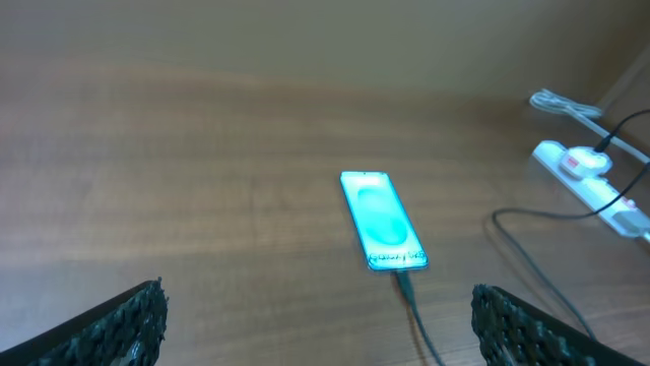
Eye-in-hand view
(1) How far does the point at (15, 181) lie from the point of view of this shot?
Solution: The camera is 32 centimeters from the point at (15, 181).
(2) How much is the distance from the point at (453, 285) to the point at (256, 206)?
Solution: Approximately 23 centimeters.
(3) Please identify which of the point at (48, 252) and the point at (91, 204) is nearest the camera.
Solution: I'd say the point at (48, 252).
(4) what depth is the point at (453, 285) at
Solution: That's 35 centimeters.
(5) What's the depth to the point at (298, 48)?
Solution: Somewhere near 60 centimeters.
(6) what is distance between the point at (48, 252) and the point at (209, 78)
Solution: approx 37 centimeters
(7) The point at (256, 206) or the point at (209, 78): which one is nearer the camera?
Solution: The point at (256, 206) is in front.
